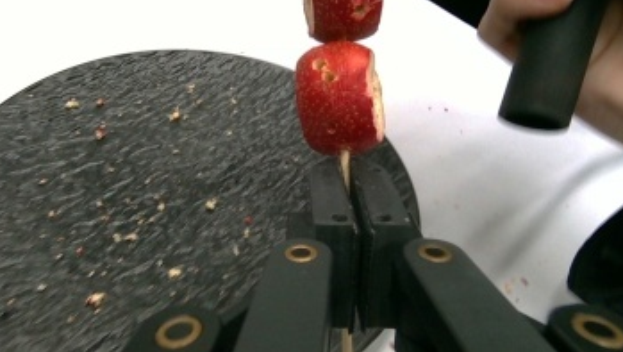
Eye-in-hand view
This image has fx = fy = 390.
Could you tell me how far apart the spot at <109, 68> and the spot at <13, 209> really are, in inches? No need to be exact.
4
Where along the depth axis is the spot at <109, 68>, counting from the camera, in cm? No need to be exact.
22
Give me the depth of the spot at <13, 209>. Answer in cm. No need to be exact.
15
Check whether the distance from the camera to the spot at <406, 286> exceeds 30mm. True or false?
True.
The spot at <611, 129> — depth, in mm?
150
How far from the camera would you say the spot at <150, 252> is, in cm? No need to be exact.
16
